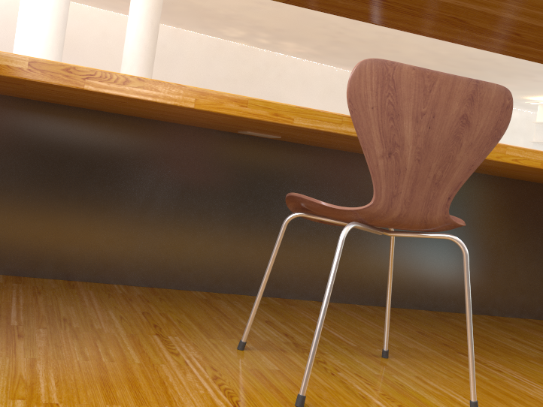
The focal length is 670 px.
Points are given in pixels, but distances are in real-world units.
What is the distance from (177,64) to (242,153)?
865 cm

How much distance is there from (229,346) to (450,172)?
0.68m

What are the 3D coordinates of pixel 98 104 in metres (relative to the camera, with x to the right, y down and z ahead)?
(-0.48, -0.27, 1.81)

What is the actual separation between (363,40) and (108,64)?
391 cm

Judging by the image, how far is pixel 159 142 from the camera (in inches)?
86.1

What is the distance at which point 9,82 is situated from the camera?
1492mm

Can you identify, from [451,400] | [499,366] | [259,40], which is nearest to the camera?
[451,400]

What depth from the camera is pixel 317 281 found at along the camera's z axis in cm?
245

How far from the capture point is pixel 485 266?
2.71m

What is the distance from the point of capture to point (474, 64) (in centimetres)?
978

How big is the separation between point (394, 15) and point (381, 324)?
1.87m

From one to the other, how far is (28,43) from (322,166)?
13.8 ft

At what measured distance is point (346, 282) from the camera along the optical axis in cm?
249

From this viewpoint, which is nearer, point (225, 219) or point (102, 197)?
point (102, 197)

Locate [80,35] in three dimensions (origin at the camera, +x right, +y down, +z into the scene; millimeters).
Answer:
(-2921, -2576, 9995)

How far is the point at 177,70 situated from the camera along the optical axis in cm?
1060

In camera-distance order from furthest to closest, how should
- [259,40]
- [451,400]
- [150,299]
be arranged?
[259,40] > [150,299] > [451,400]

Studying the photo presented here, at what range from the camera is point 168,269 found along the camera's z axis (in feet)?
7.35

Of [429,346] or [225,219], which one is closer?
[429,346]

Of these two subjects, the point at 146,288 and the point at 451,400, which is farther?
the point at 146,288

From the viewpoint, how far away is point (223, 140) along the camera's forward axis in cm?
227

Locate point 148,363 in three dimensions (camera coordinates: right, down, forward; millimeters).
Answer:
(-263, 341, 1423)

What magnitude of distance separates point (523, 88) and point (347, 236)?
9.23 meters
